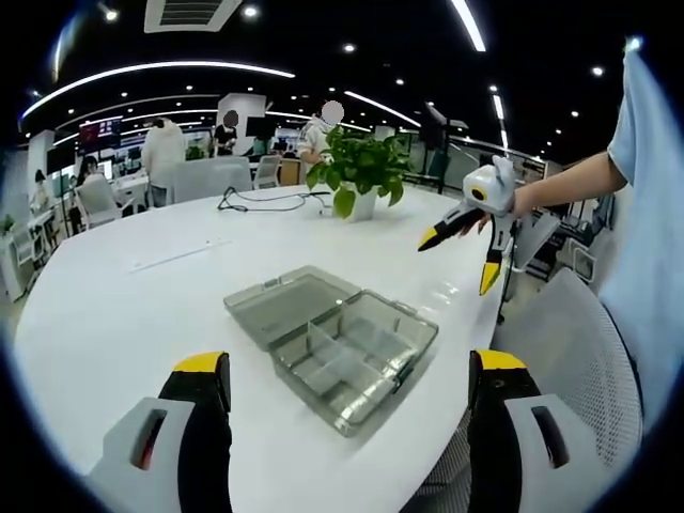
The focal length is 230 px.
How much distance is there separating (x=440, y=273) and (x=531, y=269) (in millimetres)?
2724

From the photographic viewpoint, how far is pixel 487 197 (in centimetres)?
27.5

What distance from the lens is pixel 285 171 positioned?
174.71 inches

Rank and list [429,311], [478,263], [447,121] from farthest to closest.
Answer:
1. [447,121]
2. [478,263]
3. [429,311]

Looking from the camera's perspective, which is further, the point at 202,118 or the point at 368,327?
the point at 202,118

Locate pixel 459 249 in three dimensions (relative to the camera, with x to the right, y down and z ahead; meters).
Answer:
(0.340, -0.016, 0.627)

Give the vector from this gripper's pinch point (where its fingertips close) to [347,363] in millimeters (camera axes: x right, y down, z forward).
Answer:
(-3, 50, 90)

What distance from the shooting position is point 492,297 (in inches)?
15.53

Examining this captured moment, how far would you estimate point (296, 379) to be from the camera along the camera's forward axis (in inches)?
6.91

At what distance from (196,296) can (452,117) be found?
5.974 metres

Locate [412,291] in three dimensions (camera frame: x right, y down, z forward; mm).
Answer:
(119, 67, 400)

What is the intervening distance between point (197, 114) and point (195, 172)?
5.806m

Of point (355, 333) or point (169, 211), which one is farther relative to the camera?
point (169, 211)

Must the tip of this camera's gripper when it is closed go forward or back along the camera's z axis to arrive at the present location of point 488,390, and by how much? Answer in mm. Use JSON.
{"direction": "back", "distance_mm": 52}

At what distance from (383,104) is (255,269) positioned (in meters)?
5.659

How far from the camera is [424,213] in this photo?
1.000 m

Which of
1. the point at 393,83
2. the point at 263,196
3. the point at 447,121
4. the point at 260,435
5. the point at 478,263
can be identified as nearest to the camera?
the point at 260,435

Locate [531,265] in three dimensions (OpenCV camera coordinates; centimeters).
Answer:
(234.0, 13.5, 215.3)

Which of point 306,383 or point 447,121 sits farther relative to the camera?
point 447,121

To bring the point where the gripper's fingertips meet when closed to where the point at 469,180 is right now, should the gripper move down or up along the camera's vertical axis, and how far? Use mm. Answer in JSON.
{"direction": "up", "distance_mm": 169}

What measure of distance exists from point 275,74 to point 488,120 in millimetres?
4841

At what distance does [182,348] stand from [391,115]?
5.965 meters

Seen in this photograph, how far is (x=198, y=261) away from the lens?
1.342ft

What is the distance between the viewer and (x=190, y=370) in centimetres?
7.1

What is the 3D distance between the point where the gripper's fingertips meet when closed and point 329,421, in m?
0.119

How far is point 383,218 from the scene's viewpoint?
0.824 metres

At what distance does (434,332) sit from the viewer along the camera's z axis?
236mm
